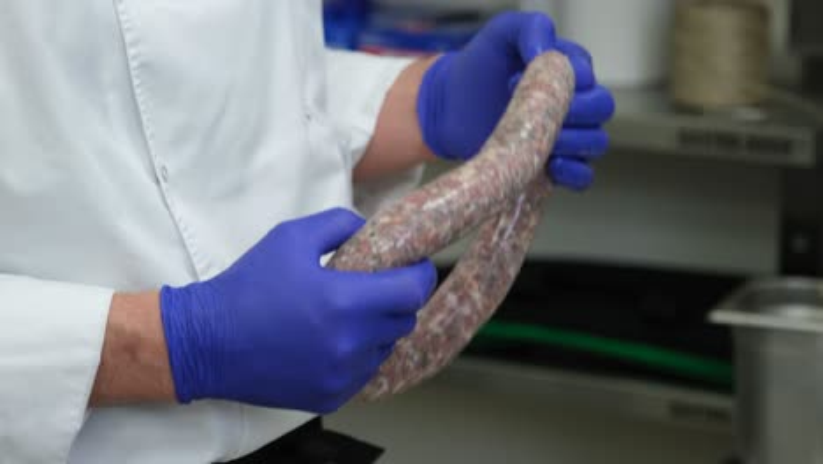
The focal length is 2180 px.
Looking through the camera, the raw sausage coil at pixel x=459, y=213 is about 55.2 inches away.
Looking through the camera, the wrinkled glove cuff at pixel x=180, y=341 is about 53.9 inches away.
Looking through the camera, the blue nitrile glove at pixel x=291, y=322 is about 54.1 inches away.
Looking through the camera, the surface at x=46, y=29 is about 55.0 inches away.
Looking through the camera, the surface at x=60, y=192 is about 55.0 inches away.
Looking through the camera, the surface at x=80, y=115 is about 55.2 inches away.
